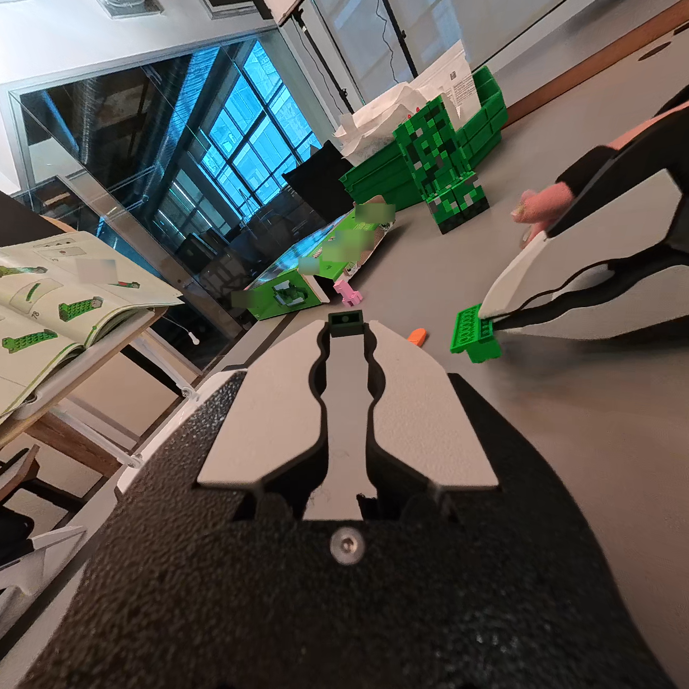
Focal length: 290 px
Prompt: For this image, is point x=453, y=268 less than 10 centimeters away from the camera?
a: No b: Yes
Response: a

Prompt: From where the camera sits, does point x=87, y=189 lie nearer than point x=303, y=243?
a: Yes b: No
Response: b

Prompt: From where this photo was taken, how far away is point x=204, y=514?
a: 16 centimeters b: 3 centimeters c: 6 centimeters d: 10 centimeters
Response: c

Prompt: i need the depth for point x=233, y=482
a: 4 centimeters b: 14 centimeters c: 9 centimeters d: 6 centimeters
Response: d

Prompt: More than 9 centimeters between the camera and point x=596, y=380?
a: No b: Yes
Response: b

